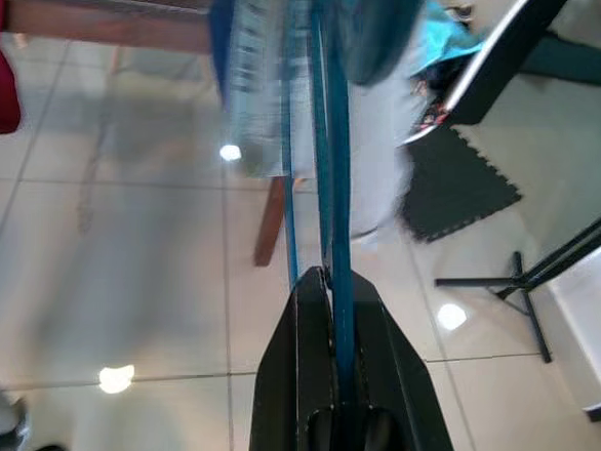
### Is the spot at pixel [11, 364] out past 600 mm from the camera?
Yes

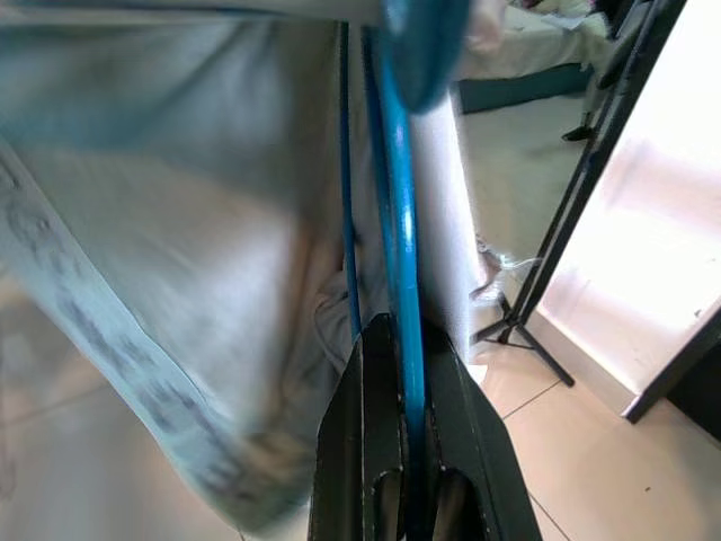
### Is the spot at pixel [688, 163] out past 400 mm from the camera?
Yes

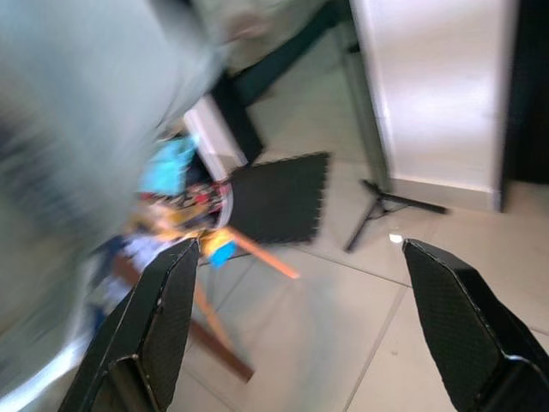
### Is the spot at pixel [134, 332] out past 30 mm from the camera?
Yes

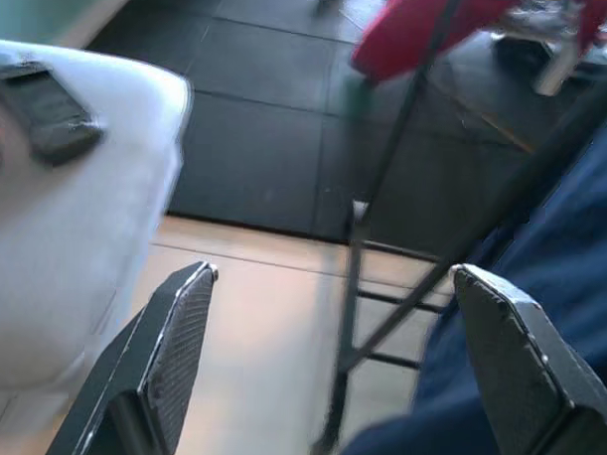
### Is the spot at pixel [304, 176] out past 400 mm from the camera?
Yes

